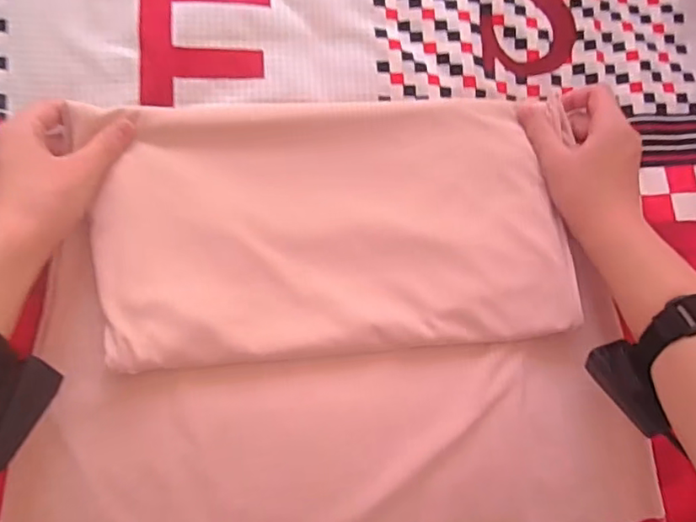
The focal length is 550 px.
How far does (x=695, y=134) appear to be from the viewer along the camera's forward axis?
0.527 m

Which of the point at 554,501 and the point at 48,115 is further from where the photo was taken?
the point at 554,501

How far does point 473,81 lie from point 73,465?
0.441m

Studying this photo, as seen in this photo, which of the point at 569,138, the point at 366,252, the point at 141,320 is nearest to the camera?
the point at 141,320

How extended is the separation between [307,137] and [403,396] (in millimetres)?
215

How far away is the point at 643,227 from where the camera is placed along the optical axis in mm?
425

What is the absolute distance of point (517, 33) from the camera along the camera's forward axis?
51.2 cm

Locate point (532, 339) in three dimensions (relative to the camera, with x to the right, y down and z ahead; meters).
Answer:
(0.146, 0.063, 0.445)

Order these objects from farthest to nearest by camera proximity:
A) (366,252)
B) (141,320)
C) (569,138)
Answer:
1. (569,138)
2. (366,252)
3. (141,320)

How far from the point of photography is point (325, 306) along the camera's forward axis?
0.416 meters

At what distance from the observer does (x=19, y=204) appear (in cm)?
34.3

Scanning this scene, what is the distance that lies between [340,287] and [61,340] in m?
0.206

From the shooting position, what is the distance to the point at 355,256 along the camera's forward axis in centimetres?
42.5

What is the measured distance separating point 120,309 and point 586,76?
44.5 cm

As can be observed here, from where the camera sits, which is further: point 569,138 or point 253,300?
point 569,138

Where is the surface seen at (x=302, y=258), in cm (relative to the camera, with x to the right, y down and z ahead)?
(-3.6, -0.1, 41.8)

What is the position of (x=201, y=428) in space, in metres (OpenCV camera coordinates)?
(-0.108, 0.124, 0.398)

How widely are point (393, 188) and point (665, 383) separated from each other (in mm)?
230

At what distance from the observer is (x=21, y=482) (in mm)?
370

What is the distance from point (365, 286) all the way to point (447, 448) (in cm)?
14.0

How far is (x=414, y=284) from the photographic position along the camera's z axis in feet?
1.407

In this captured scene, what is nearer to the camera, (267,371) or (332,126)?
(267,371)

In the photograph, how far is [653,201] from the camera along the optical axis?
0.503m
